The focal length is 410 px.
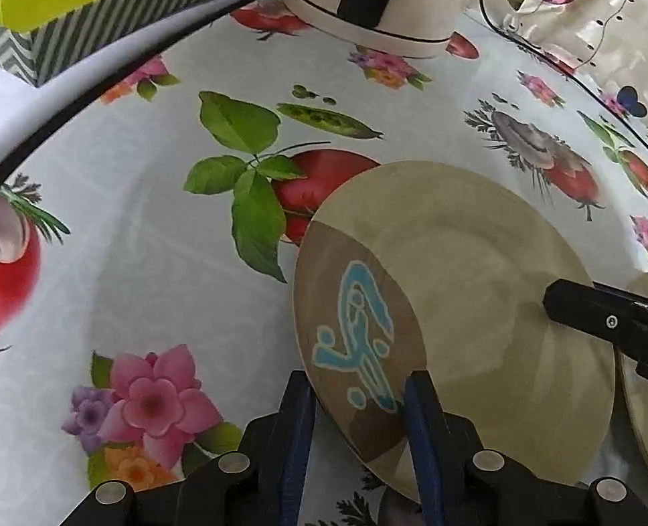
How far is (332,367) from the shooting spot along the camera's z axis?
11.8cm

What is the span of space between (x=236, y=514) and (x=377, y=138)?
190 mm

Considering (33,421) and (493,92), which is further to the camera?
(493,92)

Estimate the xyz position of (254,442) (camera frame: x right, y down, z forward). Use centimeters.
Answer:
(-1.7, 4.1, 8.8)

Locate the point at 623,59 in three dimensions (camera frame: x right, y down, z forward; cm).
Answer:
(34.6, -24.7, 34.7)

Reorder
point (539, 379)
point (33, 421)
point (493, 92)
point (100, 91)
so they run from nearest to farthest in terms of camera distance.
point (33, 421) < point (539, 379) < point (100, 91) < point (493, 92)

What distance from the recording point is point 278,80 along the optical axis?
0.22m

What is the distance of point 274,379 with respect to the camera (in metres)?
0.13

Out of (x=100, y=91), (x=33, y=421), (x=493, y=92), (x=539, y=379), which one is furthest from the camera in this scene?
(x=493, y=92)

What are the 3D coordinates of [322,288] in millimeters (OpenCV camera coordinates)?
(0, 8, 130)

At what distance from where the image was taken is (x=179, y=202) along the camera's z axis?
159 mm

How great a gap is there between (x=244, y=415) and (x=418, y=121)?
18.8 centimetres

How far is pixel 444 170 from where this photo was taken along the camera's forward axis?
16.9 centimetres

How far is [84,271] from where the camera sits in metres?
0.13

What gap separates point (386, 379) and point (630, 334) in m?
0.09

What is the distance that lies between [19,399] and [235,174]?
0.12m

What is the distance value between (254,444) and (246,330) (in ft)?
0.19

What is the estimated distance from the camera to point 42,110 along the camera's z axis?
0.18 meters

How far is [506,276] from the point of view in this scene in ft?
0.54

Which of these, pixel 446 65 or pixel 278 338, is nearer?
pixel 278 338

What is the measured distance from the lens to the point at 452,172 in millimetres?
171

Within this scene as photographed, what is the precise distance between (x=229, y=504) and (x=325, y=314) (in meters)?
0.07
